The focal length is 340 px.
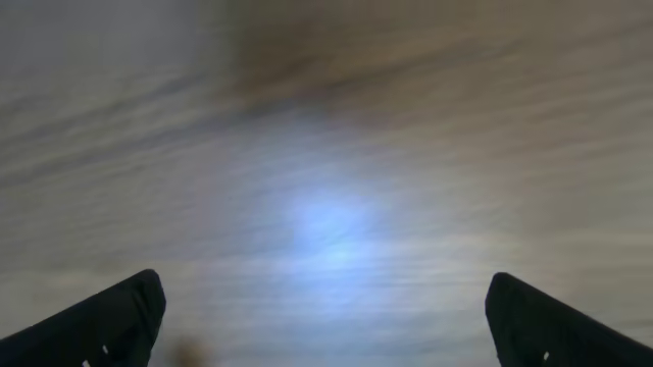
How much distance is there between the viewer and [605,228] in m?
0.222

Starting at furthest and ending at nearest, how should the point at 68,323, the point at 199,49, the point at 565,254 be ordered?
the point at 565,254 → the point at 199,49 → the point at 68,323

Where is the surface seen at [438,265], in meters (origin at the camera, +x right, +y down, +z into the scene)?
(0.078, 0.054, 0.229)

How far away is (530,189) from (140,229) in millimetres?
264

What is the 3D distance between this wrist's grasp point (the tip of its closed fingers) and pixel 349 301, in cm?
14.6

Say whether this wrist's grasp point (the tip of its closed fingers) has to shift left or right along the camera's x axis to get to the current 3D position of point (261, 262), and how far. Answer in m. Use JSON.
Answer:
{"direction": "left", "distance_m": 0.044}

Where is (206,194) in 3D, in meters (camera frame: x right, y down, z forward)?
(-0.080, 0.005, 0.224)

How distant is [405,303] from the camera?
0.234 meters

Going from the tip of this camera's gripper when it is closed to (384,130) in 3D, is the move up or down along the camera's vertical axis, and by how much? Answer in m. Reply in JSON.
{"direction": "up", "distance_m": 0.066}

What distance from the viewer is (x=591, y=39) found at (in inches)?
7.84

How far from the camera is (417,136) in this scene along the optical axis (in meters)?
0.213

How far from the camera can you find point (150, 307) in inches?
3.67

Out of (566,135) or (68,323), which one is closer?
(68,323)

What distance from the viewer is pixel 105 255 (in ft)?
0.771

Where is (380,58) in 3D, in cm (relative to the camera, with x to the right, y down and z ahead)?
(3.4, -7.9, 20.4)

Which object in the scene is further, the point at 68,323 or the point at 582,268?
the point at 582,268

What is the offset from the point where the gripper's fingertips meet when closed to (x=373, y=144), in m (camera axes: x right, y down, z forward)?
(0.031, -0.058, 0.116)

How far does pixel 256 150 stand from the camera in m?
0.218

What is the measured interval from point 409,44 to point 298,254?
153 millimetres

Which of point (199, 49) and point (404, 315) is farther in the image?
point (404, 315)

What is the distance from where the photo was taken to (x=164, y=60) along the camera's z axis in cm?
20.7

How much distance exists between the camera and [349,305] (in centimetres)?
23.5

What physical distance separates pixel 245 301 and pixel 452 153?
17.4cm

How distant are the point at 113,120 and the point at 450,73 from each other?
217mm

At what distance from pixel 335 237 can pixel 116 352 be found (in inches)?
6.20

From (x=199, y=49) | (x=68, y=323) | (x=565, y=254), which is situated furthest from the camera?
(x=565, y=254)

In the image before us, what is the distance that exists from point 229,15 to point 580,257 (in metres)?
0.278
